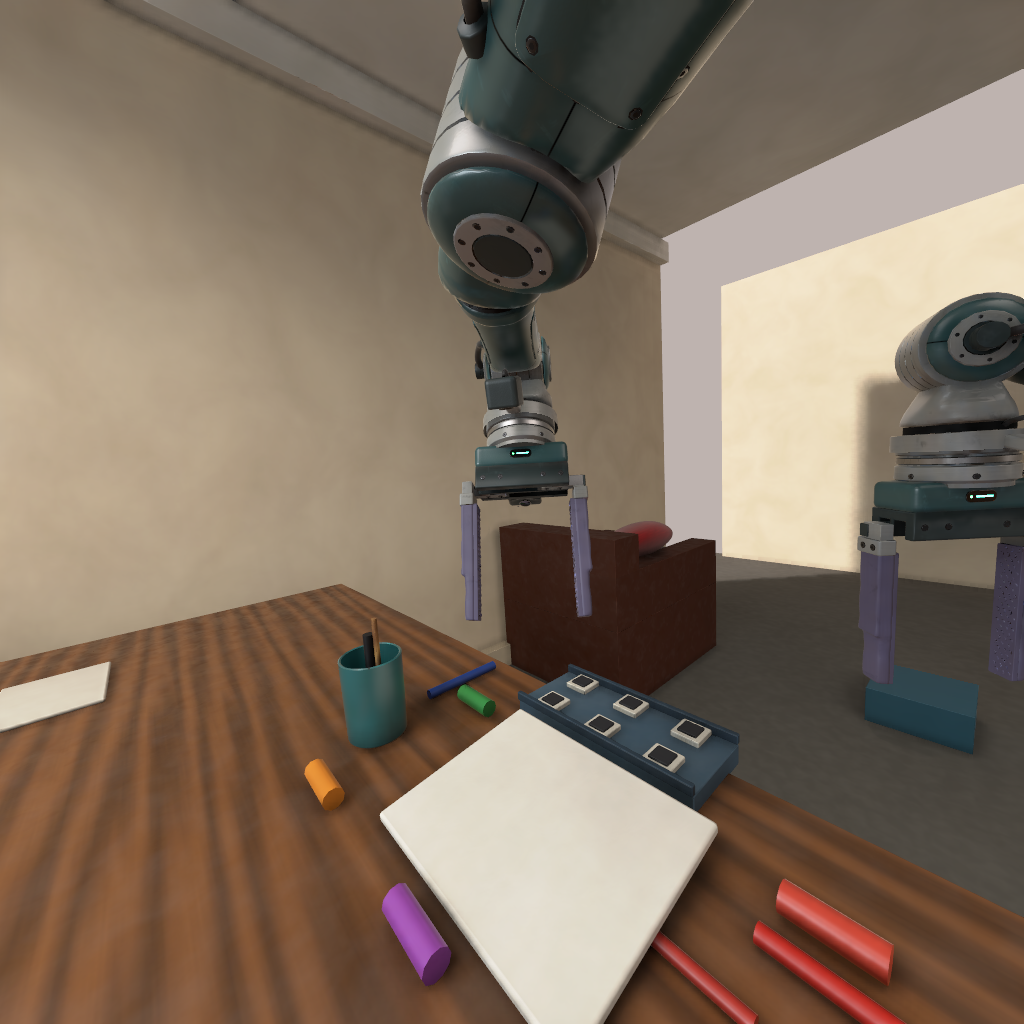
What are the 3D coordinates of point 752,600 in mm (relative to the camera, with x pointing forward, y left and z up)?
(3153, -1777, -654)

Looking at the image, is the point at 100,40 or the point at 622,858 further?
the point at 100,40

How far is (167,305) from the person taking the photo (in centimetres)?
139.4

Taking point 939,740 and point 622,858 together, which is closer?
point 622,858

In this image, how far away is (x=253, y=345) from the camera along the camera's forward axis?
1558 mm

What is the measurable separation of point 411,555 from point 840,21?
271.1 centimetres

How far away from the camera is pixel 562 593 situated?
202.5 centimetres

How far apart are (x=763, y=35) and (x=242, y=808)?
9.153 feet

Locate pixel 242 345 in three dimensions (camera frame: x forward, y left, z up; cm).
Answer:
(153.5, 97.0, 59.9)

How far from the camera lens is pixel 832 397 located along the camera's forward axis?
11.914 feet

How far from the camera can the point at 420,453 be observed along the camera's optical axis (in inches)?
79.70

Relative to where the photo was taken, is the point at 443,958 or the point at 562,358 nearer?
the point at 443,958

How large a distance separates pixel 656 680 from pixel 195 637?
1.841m

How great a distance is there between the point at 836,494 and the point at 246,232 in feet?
14.509

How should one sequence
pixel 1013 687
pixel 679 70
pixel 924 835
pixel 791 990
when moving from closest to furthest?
pixel 679 70 → pixel 791 990 → pixel 924 835 → pixel 1013 687

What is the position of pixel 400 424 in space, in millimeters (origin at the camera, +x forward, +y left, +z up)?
(1951, 510, 400)

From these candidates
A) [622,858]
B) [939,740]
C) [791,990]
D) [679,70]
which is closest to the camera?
[679,70]

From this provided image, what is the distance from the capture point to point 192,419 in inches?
57.14

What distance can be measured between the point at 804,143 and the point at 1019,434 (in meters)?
3.016

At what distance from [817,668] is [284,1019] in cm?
254.3

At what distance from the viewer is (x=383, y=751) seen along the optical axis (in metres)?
0.597

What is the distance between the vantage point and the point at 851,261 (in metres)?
3.430

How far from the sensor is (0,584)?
3.900 ft
